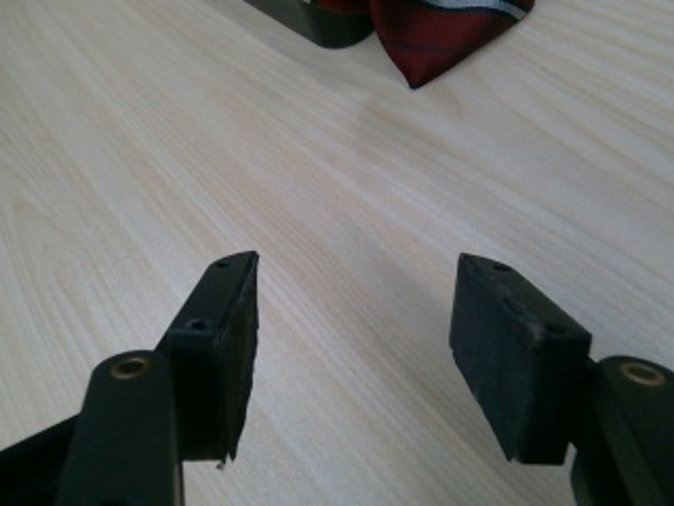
Input: Length of the straight line joining the surface at column 363, row 435 and the surface at column 447, row 154? (Unit: inches)
Output: About 4.2 inches
Input: depth of the surface at column 327, row 367
(Unit: inches)
Output: About 6.4 inches
Input: Which one's further back, the surface at column 626, row 393 or the surface at column 93, row 197?
Output: The surface at column 93, row 197
Input: Does the surface at column 420, row 209 lie beyond 10 inches of the camera?
Output: Nope
Input: How far does the camera sit from the surface at column 116, row 133? (Unit: inches)
Output: About 9.0 inches
Input: Distance of the surface at column 363, row 435 from the lens? (Unit: inches)
Output: About 6.0 inches
